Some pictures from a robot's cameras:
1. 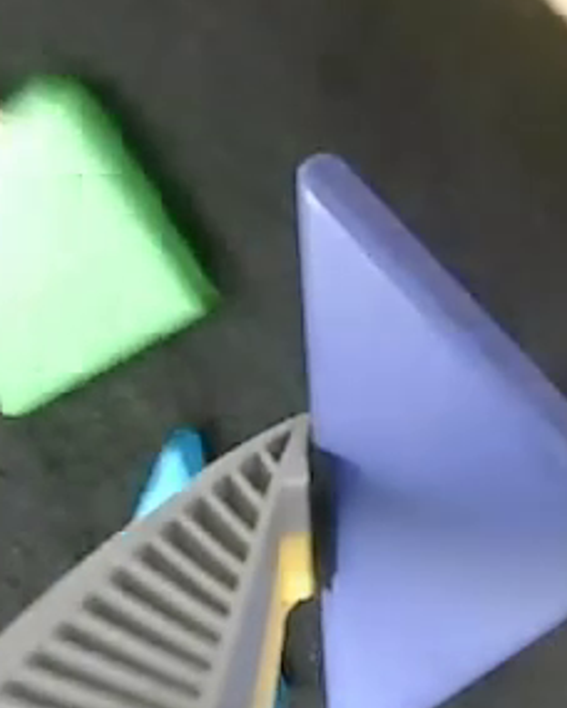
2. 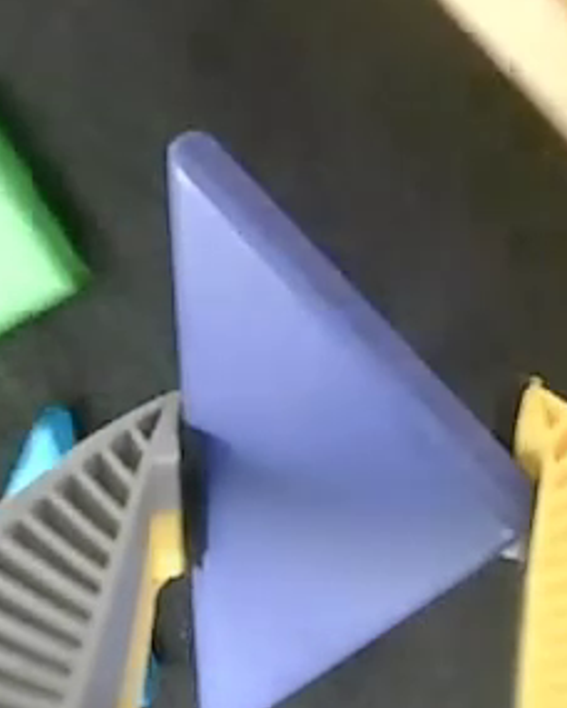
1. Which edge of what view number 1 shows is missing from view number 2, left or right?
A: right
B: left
B
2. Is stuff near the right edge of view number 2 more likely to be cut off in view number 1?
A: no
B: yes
B
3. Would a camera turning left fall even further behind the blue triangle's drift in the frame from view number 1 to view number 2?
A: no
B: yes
A
